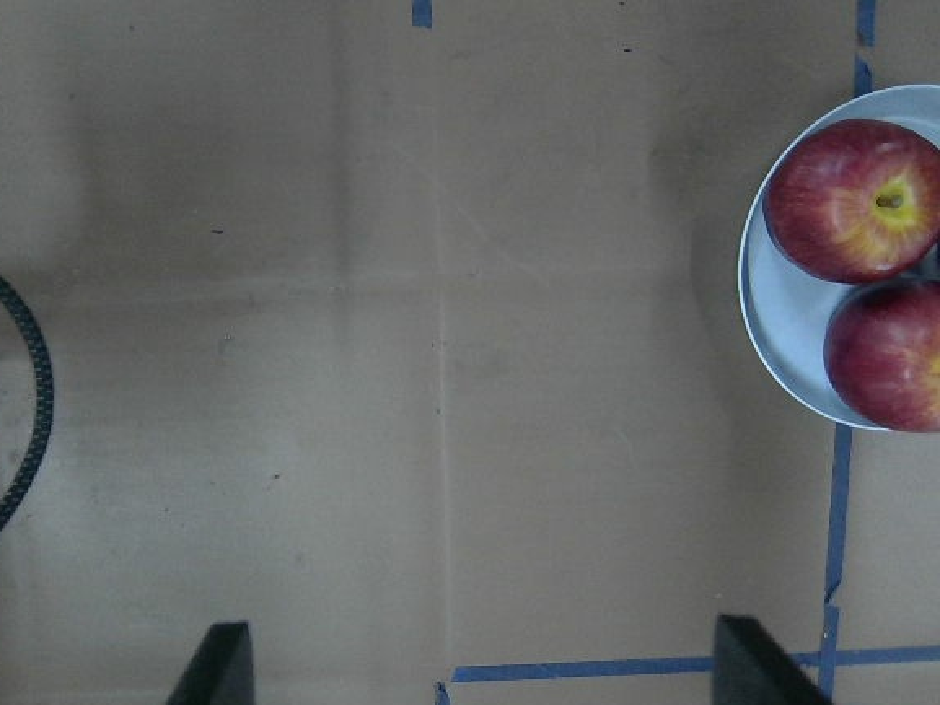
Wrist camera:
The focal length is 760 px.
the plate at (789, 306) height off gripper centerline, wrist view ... 0.064 m up
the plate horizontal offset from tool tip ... 0.189 m right
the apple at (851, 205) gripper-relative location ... 0.183 m right / 0.112 m up / 0.200 m forward
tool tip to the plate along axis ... 0.267 m
